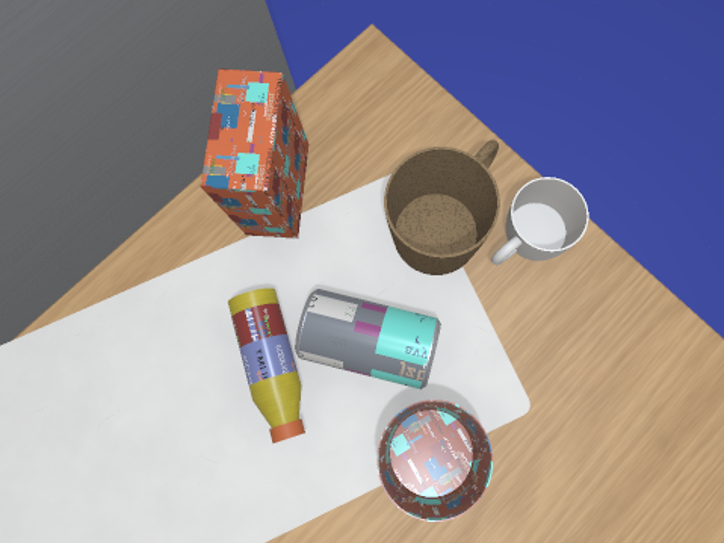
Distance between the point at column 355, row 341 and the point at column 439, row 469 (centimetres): 15
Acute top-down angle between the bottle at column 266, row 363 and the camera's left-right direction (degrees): 73
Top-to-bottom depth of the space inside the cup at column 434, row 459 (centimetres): 7
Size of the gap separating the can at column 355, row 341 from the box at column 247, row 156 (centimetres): 6
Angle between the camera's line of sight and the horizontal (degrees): 78
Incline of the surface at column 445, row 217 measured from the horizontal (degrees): 0
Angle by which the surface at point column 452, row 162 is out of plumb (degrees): 3
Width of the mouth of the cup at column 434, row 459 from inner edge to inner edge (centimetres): 9
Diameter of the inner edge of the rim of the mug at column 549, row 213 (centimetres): 7
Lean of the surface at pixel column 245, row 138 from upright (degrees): 90
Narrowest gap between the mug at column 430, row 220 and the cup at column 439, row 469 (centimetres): 12
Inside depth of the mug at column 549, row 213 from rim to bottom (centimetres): 6
